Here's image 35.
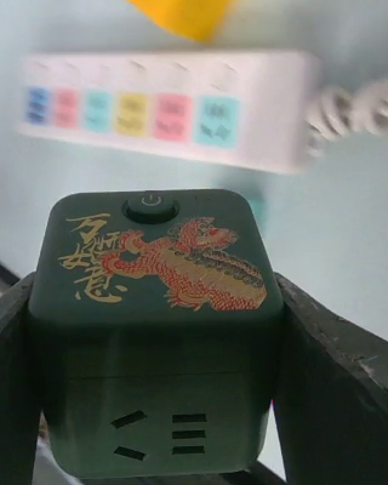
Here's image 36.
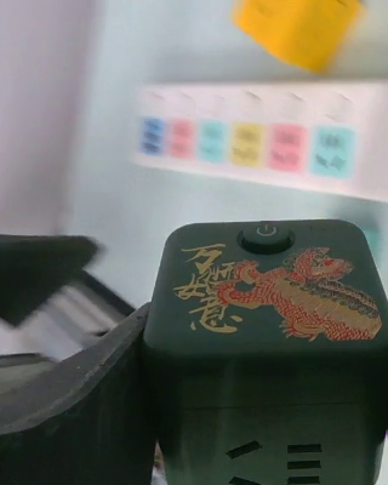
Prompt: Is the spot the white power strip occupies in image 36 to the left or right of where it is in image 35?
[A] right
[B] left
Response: [A]

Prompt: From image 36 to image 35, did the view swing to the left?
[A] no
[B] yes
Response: [A]

